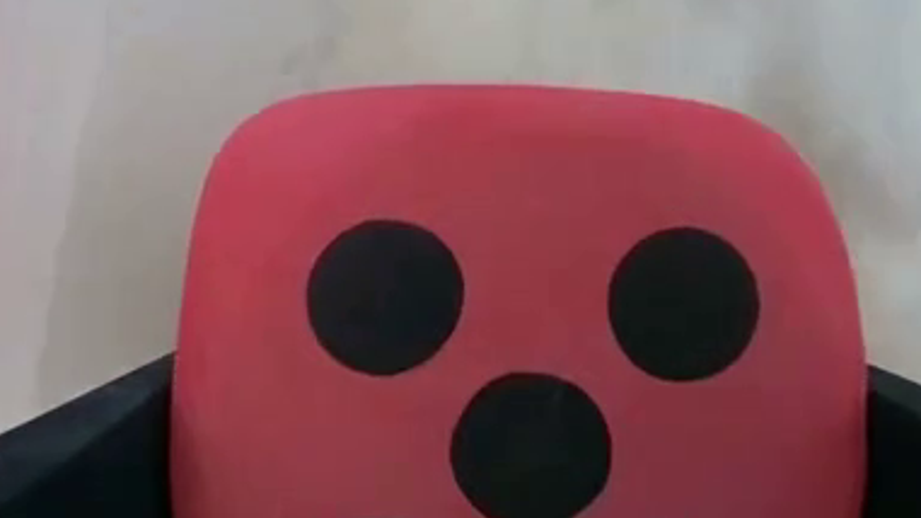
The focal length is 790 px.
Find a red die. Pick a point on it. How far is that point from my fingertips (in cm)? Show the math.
Where the fingertips would meet: pixel (492, 384), depth ≈ 11.0 cm
Red die: pixel (523, 436), depth ≈ 8.5 cm
Ahead = object depth − fingertip depth = 8.5 − 11.0 = -2.5 cm
Right of the fingertips ≈ 0.1 cm
Down from the fingertips ≈ 0.2 cm
Distance = √(ahead² + right² + down²) = √((-2.5)² + 0.1² + 0.2²) = 2.5 cm
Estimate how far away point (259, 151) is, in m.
0.088
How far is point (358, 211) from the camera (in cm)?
8.6
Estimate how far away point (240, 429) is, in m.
0.085
